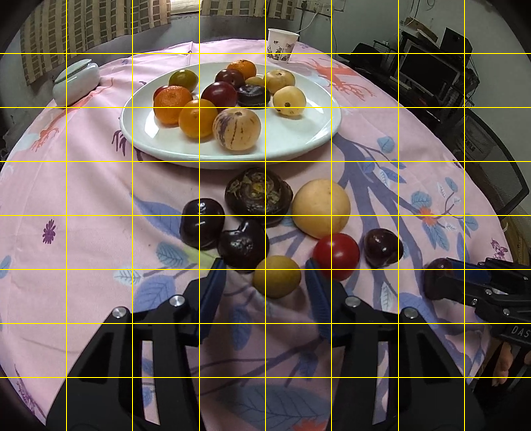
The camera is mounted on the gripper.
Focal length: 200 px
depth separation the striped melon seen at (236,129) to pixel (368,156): 5.6 centimetres.
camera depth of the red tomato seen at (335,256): 11.7 centimetres.
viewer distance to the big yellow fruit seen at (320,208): 12.9 centimetres.
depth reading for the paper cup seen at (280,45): 34.0 centimetres.
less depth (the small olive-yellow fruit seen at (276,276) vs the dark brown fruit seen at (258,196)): The small olive-yellow fruit.
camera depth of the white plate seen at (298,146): 15.0 centimetres.
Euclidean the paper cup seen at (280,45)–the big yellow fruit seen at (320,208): 42.1 centimetres.
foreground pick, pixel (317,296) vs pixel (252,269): Pixel (317,296).
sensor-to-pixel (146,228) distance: 12.6 centimetres.
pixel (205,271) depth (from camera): 11.6 centimetres.
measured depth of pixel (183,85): 21.6 centimetres.
